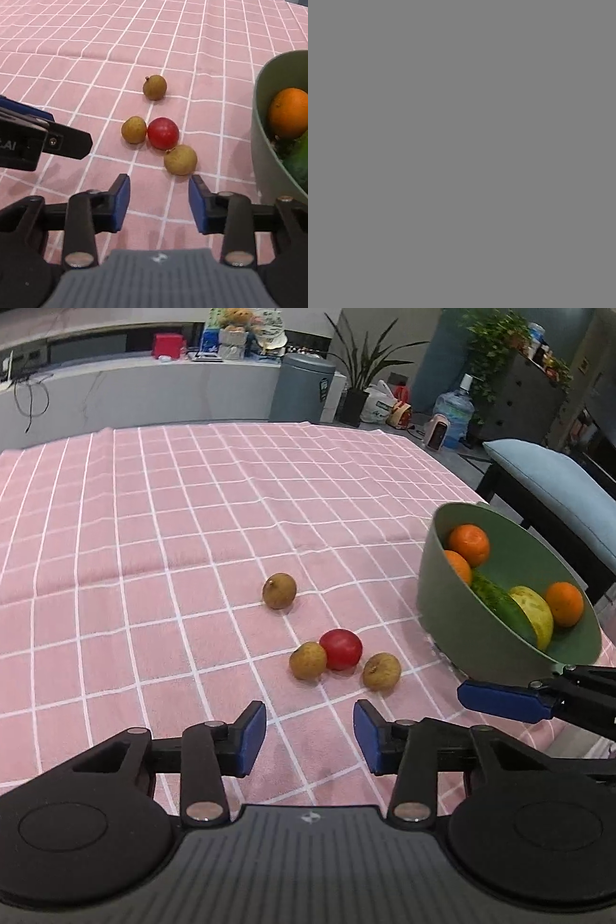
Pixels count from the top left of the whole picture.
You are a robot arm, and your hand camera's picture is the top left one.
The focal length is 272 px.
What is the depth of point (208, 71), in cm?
33.7
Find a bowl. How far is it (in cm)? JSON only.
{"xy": [258, 133], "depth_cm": 16.8}
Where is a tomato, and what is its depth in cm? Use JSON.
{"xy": [163, 133], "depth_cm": 24.2}
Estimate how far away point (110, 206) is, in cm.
9.8
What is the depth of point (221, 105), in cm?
29.6
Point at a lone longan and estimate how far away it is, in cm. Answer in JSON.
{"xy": [155, 87], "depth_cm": 28.7}
